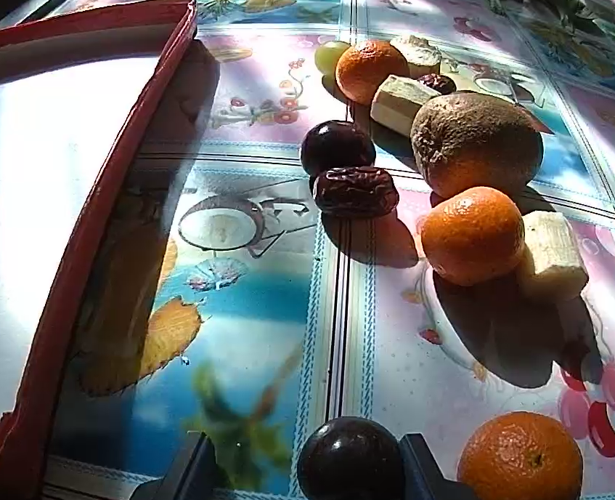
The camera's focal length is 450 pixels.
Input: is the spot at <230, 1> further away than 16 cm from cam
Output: yes
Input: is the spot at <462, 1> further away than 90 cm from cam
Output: no
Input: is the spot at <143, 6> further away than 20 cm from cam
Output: yes
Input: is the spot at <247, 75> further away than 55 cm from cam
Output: no
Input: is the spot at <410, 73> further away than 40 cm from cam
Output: no
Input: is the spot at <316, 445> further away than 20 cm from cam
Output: no
